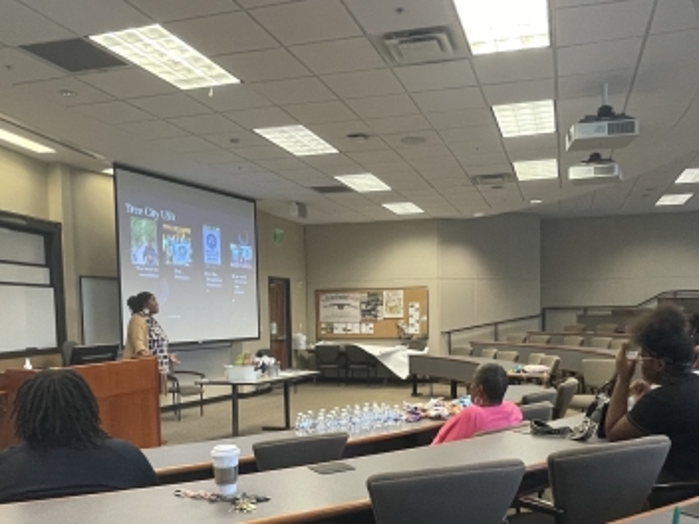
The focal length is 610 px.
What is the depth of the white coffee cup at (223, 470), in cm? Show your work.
Endpoints: (225, 444), (222, 495)
Actual span ≈ 17.7 cm
Span in pixels = √((225 - 222)² + (495 - 444)²) = 51 px
Distance from the camera = focal length · actual span / span in pixels = 610 · 17.7 / 51 = 211.7 cm
